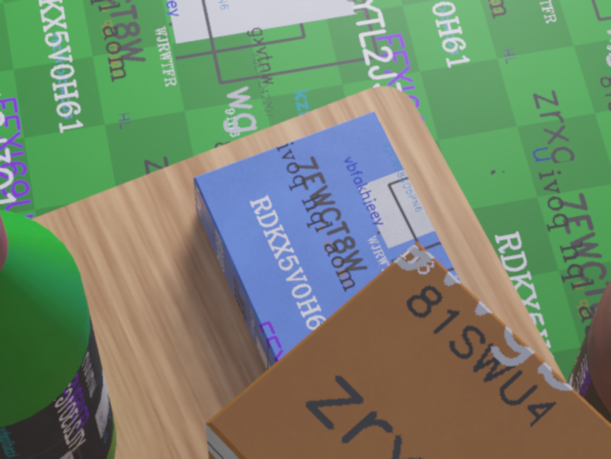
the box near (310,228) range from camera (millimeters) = 651
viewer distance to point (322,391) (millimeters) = 331
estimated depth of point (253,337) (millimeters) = 659
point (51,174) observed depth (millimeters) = 691
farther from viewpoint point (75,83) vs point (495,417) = point (75,83)
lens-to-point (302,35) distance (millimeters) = 720
